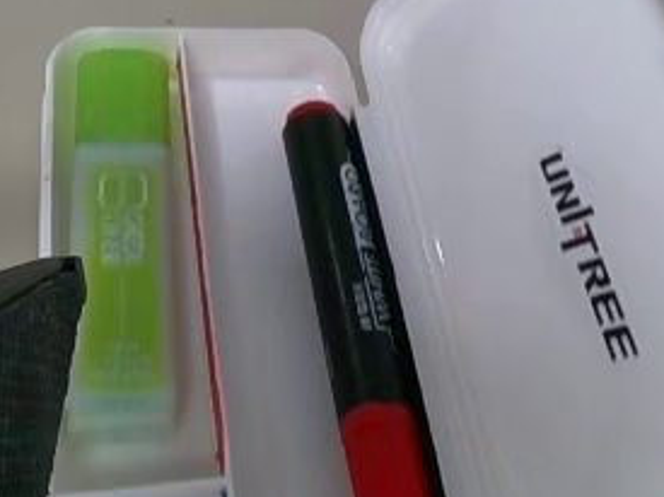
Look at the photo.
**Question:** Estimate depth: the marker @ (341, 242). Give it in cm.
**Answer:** ~24.9 cm

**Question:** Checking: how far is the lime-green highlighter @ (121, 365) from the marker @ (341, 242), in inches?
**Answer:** ~2.5 in

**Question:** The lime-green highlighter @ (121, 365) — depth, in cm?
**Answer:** ~22.3 cm

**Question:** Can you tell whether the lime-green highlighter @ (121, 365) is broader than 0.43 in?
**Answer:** Yes

